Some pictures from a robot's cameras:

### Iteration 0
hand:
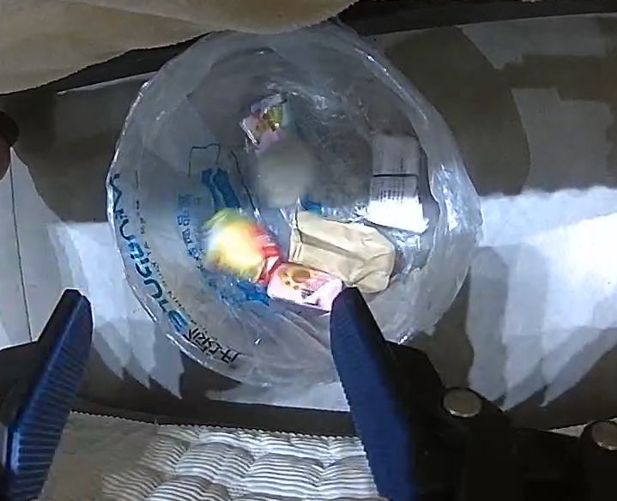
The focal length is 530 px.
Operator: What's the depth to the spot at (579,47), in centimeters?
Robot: 38.4
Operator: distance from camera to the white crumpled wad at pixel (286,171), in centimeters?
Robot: 46.0
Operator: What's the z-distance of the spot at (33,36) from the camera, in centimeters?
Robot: 13.1

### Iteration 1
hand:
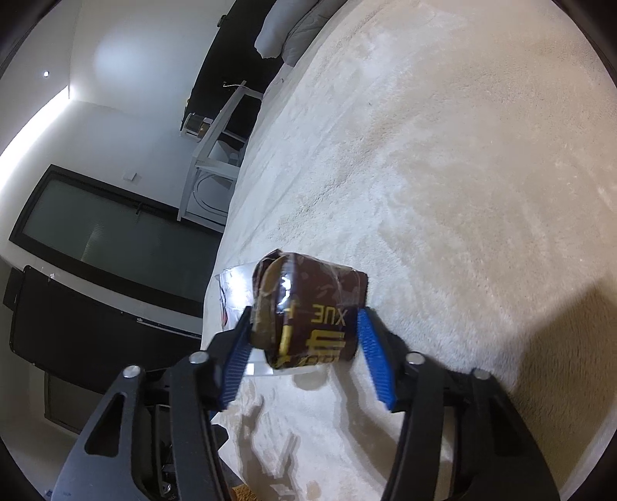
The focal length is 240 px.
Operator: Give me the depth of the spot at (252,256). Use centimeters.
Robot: 33.6
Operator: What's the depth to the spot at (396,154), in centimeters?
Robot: 14.0
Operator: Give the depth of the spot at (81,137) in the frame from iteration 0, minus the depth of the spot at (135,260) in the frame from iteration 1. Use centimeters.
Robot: -69.1
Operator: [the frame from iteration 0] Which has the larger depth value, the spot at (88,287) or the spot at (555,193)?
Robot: spot at (88,287)
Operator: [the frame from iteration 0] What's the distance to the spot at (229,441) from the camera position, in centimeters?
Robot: 39.8
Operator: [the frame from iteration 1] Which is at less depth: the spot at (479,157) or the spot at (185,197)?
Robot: spot at (479,157)
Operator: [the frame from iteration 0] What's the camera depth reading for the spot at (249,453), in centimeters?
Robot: 38.2
